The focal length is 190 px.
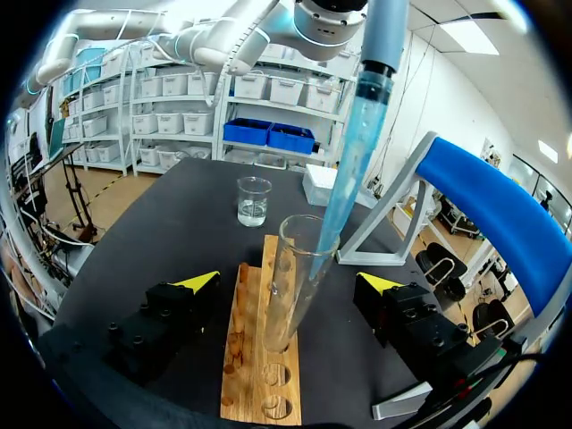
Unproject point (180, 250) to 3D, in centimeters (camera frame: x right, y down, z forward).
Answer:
(-18.8, 7.1, 27.8)

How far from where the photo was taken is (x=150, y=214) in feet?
1.077

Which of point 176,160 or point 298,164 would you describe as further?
point 298,164

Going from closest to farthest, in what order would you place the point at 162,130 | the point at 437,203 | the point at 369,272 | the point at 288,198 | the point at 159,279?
the point at 159,279 → the point at 369,272 → the point at 288,198 → the point at 162,130 → the point at 437,203

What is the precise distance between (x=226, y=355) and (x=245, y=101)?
5.617 feet

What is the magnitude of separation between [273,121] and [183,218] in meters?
1.995

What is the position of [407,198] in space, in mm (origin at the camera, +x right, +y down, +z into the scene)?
(1607, -138, 2209)

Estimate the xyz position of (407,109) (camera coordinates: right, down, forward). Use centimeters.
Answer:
(160.3, -135.2, 193.1)

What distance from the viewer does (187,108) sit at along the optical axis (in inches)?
69.78

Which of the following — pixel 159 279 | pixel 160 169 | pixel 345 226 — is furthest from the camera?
pixel 160 169

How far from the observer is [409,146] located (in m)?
2.224

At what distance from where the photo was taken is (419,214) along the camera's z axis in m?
0.279

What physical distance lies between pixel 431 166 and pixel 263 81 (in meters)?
1.544

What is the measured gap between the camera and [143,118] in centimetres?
138.4

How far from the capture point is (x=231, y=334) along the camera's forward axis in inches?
6.80

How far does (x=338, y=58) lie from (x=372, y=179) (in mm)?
1702

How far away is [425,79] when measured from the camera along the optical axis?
5.378 feet

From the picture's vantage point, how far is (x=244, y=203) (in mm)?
343

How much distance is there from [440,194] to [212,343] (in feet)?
11.135

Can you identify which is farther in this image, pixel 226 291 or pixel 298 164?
pixel 298 164

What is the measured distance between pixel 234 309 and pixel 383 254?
0.305 meters

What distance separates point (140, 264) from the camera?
0.227 m
